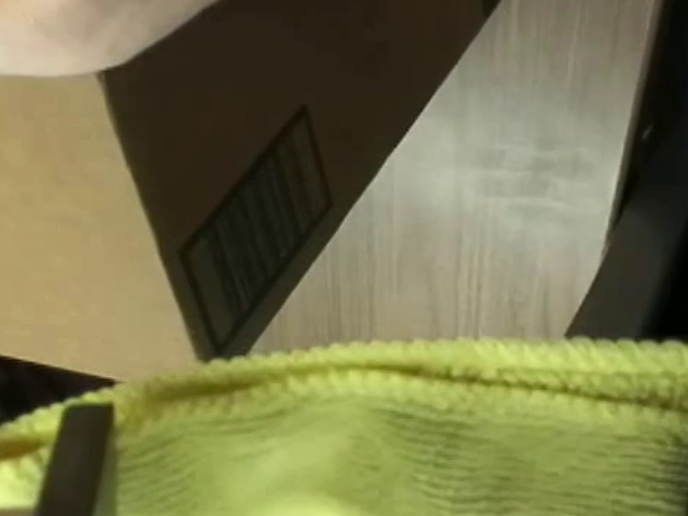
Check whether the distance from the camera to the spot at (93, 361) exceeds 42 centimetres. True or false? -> false
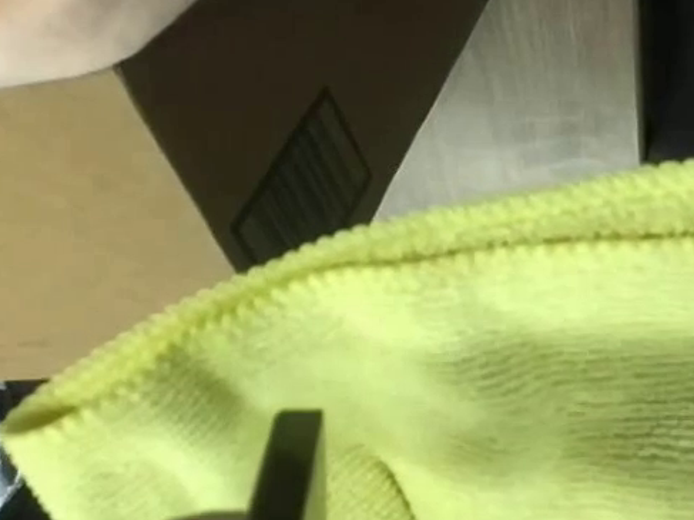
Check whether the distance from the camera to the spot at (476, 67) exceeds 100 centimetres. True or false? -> false
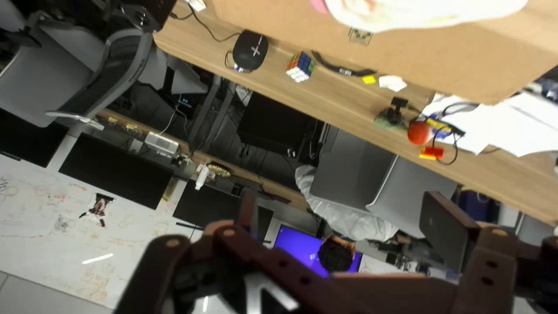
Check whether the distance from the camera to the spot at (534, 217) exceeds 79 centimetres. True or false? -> true
